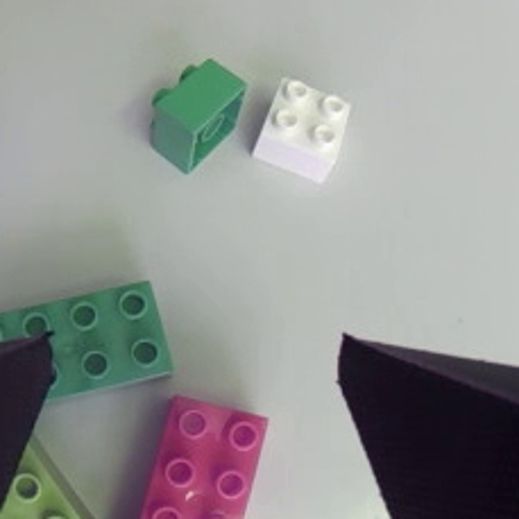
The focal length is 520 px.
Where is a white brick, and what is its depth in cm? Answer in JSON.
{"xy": [302, 132], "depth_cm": 19.7}
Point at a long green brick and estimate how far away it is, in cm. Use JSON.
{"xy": [75, 338], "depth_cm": 15.7}
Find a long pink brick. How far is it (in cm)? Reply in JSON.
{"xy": [202, 495], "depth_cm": 14.2}
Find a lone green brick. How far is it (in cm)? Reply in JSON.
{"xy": [196, 114], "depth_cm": 18.2}
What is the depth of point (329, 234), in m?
0.203
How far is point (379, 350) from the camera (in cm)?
9.3
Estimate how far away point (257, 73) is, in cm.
23.1
